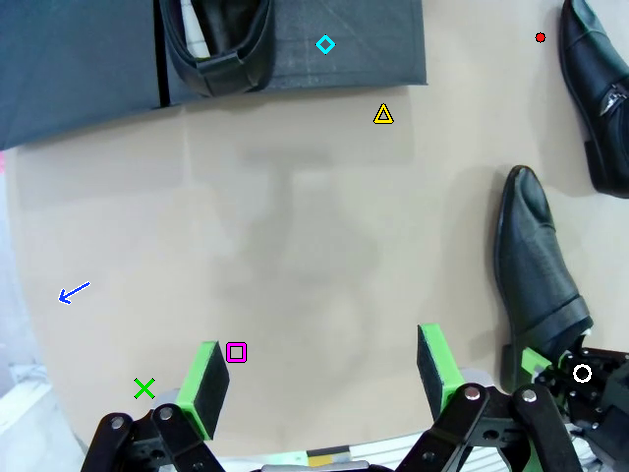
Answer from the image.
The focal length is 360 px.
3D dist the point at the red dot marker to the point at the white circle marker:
38 centimetres
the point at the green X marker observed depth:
36 centimetres
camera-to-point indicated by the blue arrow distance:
33 centimetres
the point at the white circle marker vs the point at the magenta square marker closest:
the point at the white circle marker
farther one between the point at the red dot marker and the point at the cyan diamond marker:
the point at the red dot marker
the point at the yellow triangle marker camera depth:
33 centimetres
